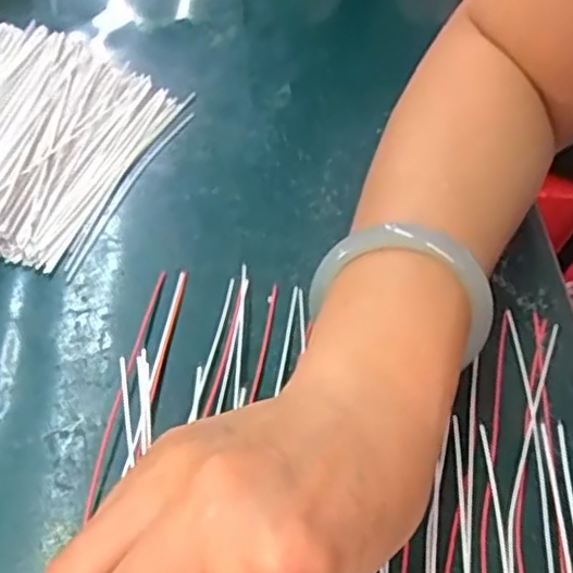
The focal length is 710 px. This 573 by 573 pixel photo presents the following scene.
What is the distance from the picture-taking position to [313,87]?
470 mm

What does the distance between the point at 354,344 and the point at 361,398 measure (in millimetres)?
27

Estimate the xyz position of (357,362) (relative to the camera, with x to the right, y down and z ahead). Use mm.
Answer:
(23, 26, 236)

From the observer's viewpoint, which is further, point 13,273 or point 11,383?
point 13,273

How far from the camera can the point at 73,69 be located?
422 mm

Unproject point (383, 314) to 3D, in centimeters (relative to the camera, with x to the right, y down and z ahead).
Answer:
(3.2, 1.1, 25.1)

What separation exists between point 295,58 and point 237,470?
1.178 ft

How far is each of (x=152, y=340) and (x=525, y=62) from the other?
19.3 centimetres

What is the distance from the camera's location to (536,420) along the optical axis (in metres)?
0.302

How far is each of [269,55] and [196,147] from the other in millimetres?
95

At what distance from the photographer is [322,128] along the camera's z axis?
1.444ft

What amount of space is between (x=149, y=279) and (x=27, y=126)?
112 millimetres

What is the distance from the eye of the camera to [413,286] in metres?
0.258

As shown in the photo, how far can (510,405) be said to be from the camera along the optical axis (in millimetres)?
308

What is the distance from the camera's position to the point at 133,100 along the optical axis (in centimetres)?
42.6

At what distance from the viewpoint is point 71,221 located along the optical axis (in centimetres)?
36.1

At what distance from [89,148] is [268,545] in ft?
0.929

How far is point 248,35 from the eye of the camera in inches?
19.23

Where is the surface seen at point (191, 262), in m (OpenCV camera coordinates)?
(-0.048, -0.010, 0.352)
